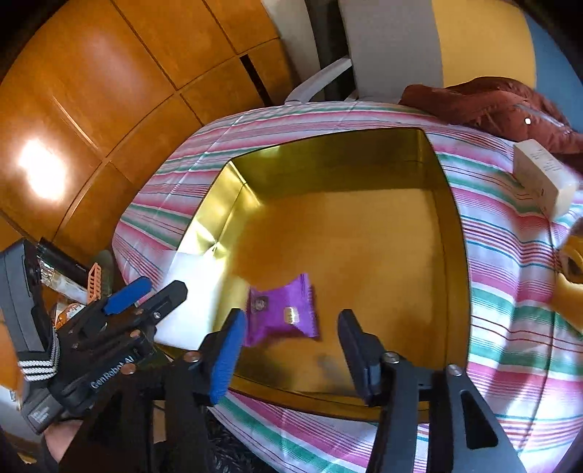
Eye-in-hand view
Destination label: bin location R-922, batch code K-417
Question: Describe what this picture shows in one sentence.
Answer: A black gripper reaches over an open brown bin holding a purple packet and a white item, set on a striped cloth.

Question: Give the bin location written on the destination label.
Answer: R-922

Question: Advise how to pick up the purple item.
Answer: Grip it gently by its sides.

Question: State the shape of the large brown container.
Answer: Rectangular with rounded corners.

Question: Which is closer: the purple packet at (282, 313), the spot at (416, 144)?
Answer: the purple packet at (282, 313)

Question: Okay, the spot at (472, 186) versus the tray at (450, 204): which one's closer to the camera?
Answer: the tray at (450, 204)

Question: The purple packet at (282, 313) is how far from the tray at (450, 204)?
Answer: roughly 16.1 centimetres

Question: depth of the spot at (282, 263)
Answer: roughly 23.1 centimetres

